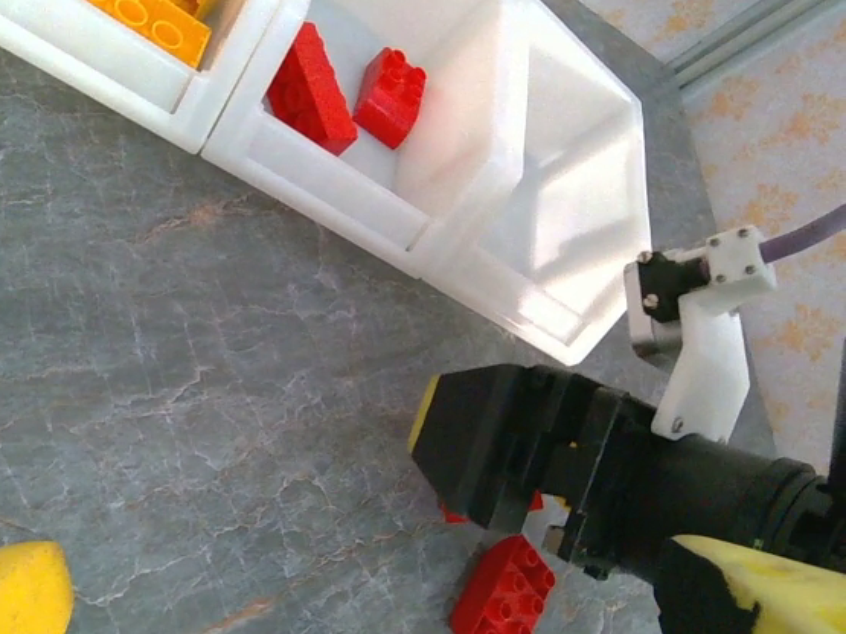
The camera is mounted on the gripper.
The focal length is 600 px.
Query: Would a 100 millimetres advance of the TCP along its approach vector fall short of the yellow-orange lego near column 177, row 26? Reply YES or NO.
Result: YES.
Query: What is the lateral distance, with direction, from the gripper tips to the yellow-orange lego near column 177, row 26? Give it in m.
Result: left by 0.080
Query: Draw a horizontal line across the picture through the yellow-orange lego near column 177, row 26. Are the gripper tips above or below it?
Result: Below.
